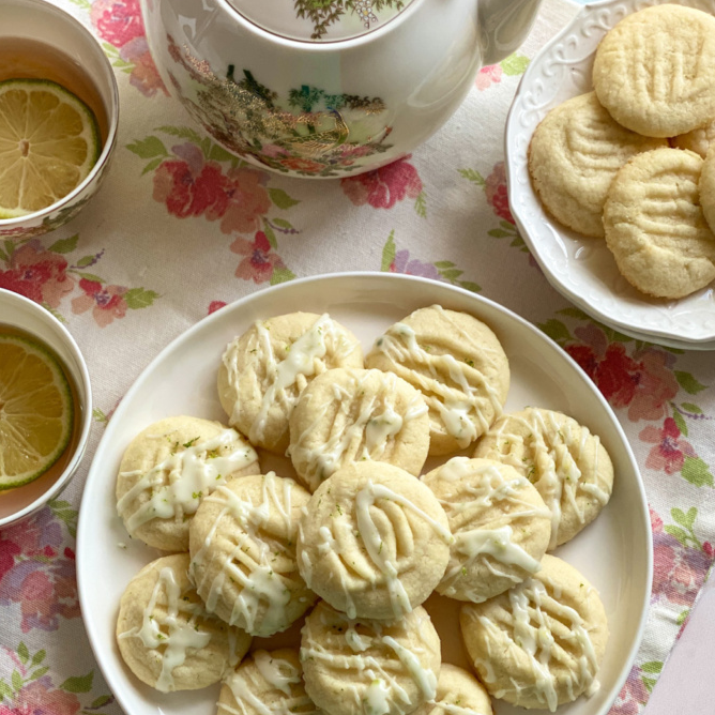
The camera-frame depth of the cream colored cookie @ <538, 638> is 473 mm.
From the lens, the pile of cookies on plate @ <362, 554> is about 447 mm away.
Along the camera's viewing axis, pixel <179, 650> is 472 mm out.
